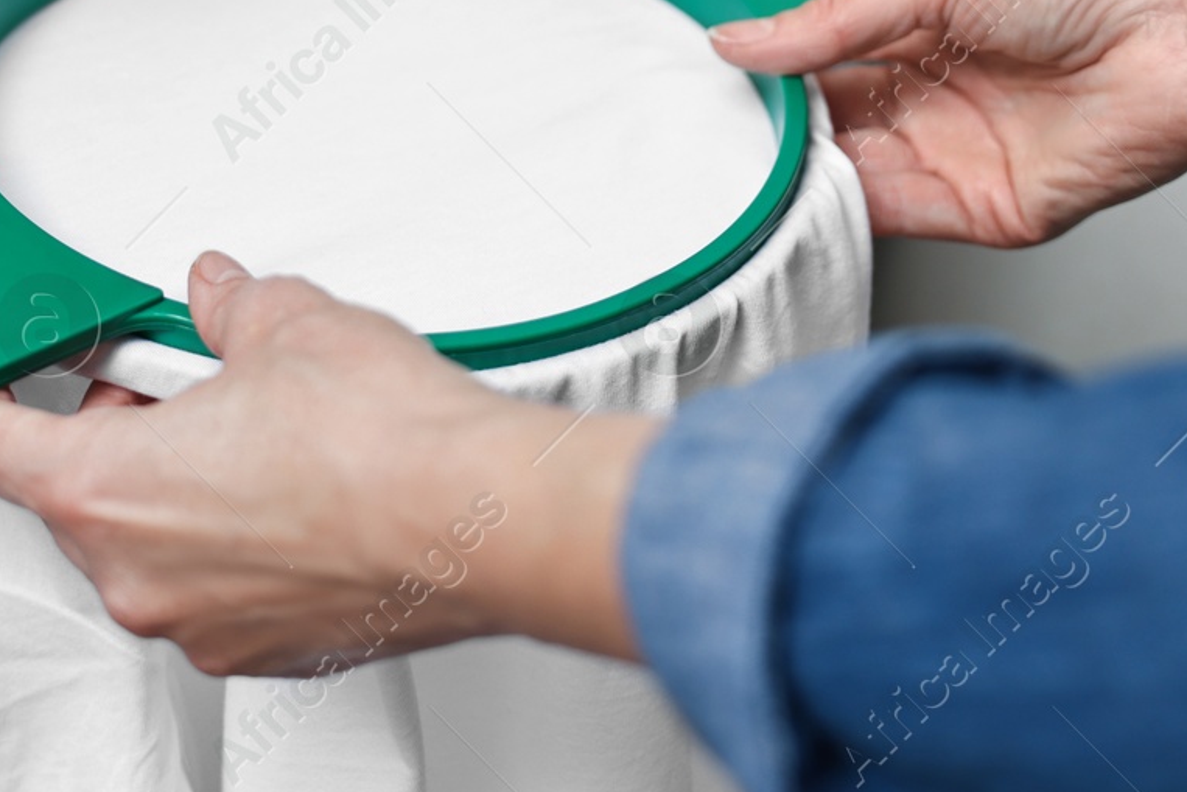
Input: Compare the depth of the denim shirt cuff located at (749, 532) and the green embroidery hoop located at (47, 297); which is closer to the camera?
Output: It's the denim shirt cuff.
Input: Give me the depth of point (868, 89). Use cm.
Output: Point (868, 89) sits about 105.1 cm away.
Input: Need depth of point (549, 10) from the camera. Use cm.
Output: Approximately 103.5 cm.
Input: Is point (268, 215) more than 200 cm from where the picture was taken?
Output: No
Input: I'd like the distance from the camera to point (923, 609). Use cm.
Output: Around 69.3 cm.
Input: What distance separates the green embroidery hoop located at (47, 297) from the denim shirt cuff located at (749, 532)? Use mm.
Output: Around 241 mm.
